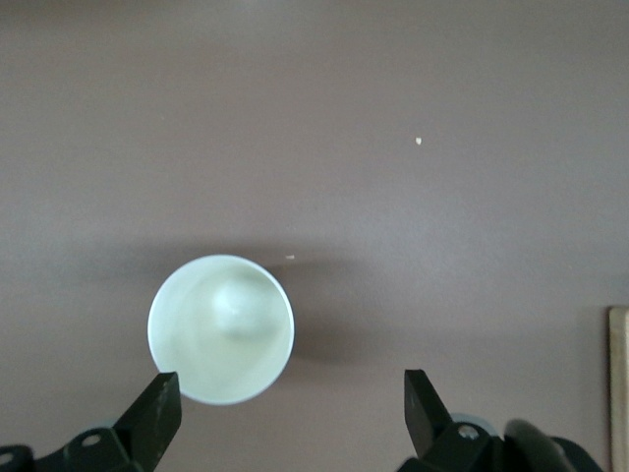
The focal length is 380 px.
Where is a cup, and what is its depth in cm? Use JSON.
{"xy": [221, 324], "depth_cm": 26.7}
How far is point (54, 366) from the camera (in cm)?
27.6
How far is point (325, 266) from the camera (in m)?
0.274
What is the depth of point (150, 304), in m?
0.277
